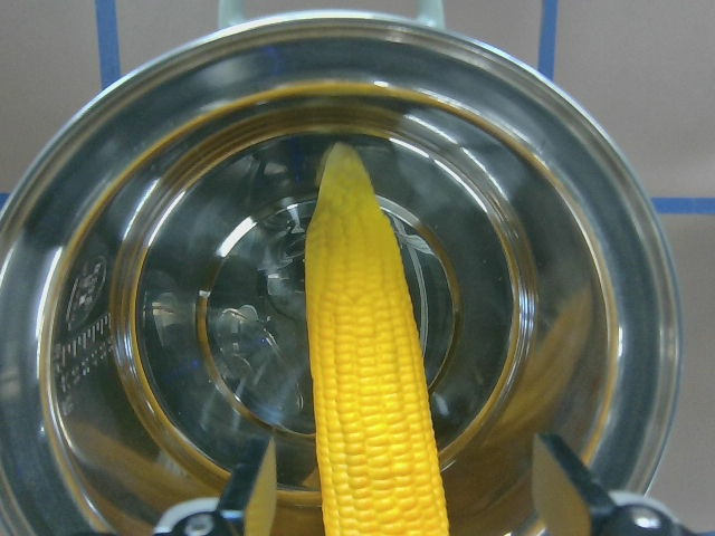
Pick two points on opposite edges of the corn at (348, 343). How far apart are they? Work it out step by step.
Physical span ≈ 4.4 cm
Endpoints: (310, 347), (418, 336)
Span in the image = √((418 − 310)² + (347 − 336)²) = 109 px
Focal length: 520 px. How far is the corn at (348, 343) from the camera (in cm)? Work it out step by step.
Distance from the camera = focal length × physical span / span in the image = 520 × 4.4 / 109 = 21.0 cm
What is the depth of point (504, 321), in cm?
25.9
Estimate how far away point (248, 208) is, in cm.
25.7
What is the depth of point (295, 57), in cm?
15.9
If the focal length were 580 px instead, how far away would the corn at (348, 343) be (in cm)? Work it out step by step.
Distance from the camera = focal length × physical span / span in the image = 580 × 4.4 / 109 = 23.4 cm
